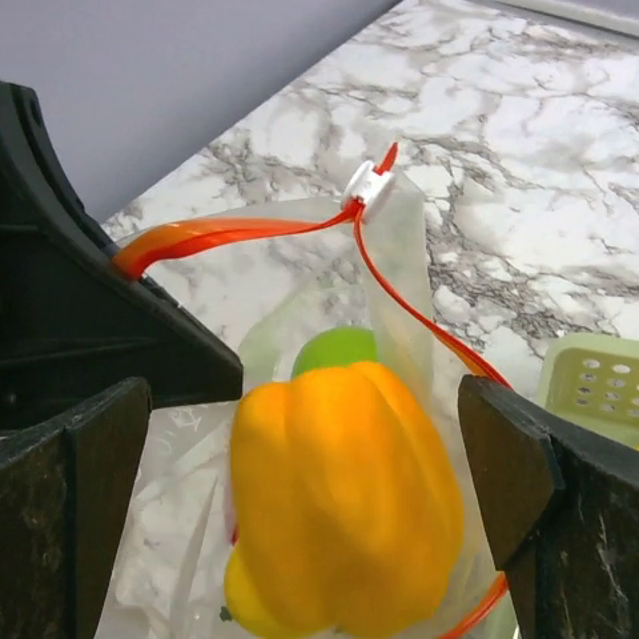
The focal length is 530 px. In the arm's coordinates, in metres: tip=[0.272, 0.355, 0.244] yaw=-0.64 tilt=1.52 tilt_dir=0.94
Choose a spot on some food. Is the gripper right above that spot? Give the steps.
Food: pixel (346, 493)
Spot straight below the gripper: (346, 452)
Error right in the picture ≈ -0.001 m
Error up in the picture ≈ -0.012 m
Picture right, in the arm's axes = (cos(yaw), sin(yaw)) = (cos(-0.64), sin(-0.64)) = (0.802, -0.597)
Picture up, in the arm's axes = (-sin(yaw), cos(yaw)) = (0.597, 0.802)
Move = error right × picture right + error up × picture up = -0.001 × (0.802, -0.597) + (-0.012) × (0.597, 0.802) = (-0.008, -0.009) m
Target = tip + move = (0.272, 0.355) + (-0.008, -0.009) = (0.264, 0.346) m
Length of the move = √((-0.008)² + (-0.009)²) = 0.012 m
Lined up (within 0.02 m)? 0.012 < 0.02, so yes
